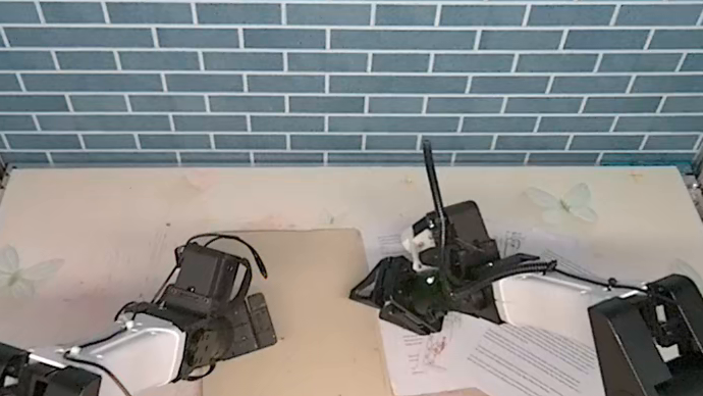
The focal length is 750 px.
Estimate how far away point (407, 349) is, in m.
1.026
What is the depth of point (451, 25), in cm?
106.7
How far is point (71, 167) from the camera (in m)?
1.263
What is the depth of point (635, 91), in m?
1.166
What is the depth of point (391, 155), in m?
1.268
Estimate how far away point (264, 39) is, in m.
1.090
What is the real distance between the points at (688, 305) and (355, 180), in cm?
69.0
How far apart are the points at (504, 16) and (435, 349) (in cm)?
47.7
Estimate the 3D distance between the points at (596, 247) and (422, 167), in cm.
42.4
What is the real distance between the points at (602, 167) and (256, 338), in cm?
71.4
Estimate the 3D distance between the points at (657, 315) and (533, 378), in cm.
37.3
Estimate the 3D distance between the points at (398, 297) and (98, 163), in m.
0.608
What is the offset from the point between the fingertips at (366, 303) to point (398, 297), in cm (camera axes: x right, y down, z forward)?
3.5, -1.7, -10.0
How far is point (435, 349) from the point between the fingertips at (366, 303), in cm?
11.3
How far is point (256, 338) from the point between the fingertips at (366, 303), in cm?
19.7
